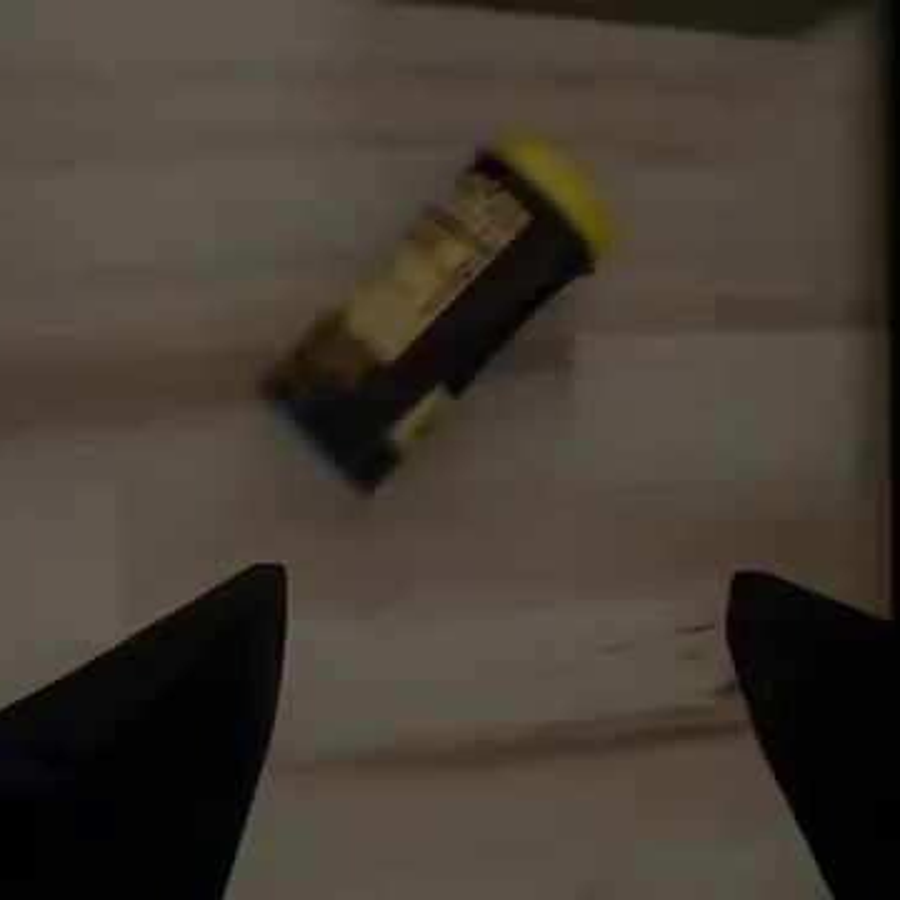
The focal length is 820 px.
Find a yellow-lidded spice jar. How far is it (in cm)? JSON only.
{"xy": [433, 316], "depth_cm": 23.0}
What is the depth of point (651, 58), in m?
0.271
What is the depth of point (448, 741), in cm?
27.9
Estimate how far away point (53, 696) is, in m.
0.069
